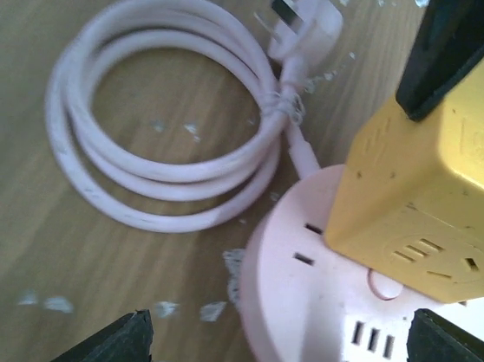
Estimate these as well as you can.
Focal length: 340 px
If the gripper ignored the item closer to the image's bottom edge, which of the white socket adapter at (326,337) or the yellow cube adapter at (444,205) would it pick?
1. the white socket adapter
2. the yellow cube adapter

2

Cutting the print down the middle and keeping only the left piece, would you still have most of the yellow cube adapter at (444,205)?
1. yes
2. no

2

Project the centers of the yellow cube adapter at (444,205) and the white socket adapter at (326,337) onto the image's horizontal axis. Which end of the resulting interval, right or left, comes from the yellow cube adapter at (444,205)?
1. left
2. right

2

